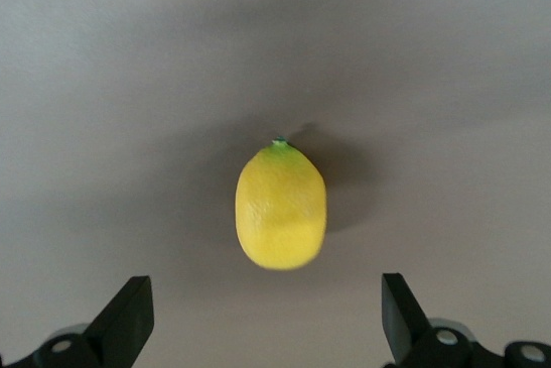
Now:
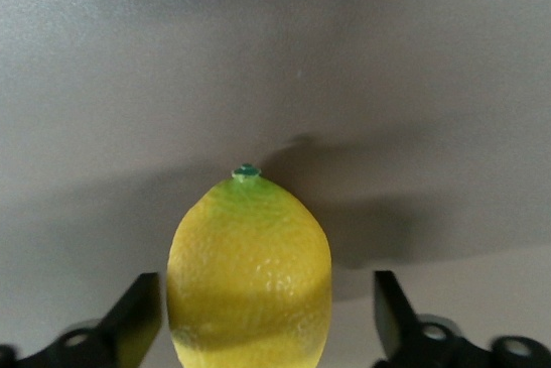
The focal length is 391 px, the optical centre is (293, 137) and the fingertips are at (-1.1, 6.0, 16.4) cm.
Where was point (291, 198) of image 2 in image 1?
[303, 157]
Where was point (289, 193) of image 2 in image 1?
[302, 153]
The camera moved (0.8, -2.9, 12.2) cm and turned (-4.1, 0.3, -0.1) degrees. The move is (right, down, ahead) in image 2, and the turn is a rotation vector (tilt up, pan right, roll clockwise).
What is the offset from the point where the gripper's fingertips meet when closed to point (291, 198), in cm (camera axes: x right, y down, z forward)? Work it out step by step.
In image 1: (303, 157)
Lens distortion: small
Corrected for the turn = (303, 157) rotated by (4.1, -0.3, 0.1) degrees = (301, 129)
Disparity in y = 129 - 198 = -69 px
Pixels from centre = 129 - 137 = -8 px
Depth = (focal length * move down - pixels from centre * move ahead) / disparity = (391 * (-2.9) - (-8) * 12.2) / (-69) = (-1133.9 - (-97.6)) / (-69) = -1036.3 / (-69) = 15.0 cm
Right of the camera = (x - centre x) * depth / focal length = (291 - 293) * 15.0 / 391 = -0.1 cm
Down from the camera = (y - centre y) * depth / focal length = (198 - 137) * 15.0 / 391 = 2.3 cm
From the fingertips = (right, down, depth) - fingertips = (-0.1, 2.3, 15.0) - (-1.1, 6.0, 16.4) = (1.0, -3.7, -1.4) cm
If I closed now, would that point be between the fingertips? no
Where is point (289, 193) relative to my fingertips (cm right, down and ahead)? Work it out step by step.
In image 1: (302, 153)
Lens distortion: small
Corrected for the turn = (302, 153) rotated by (4.1, -0.3, 0.1) degrees = (300, 125)
Disparity in y = 125 - 193 = -68 px
Pixels from centre = 125 - 137 = -12 px
Depth = (focal length * move down - pixels from centre * move ahead) / disparity = (391 * (-2.9) - (-12) * 12.2) / (-68) = (-1133.9 - (-146.4)) / (-68) = -987.5 / (-68) = 14.5 cm
Right of the camera = (x - centre x) * depth / focal length = (289 - 293) * 14.5 / 391 = -0.1 cm
Down from the camera = (y - centre y) * depth / focal length = (193 - 137) * 14.5 / 391 = 2.1 cm
From the fingertips = (right, down, depth) - fingertips = (-0.1, 2.1, 14.5) - (-1.1, 6.0, 16.4) = (1.0, -3.9, -1.9) cm
If I closed now, would that point be between the fingertips? no
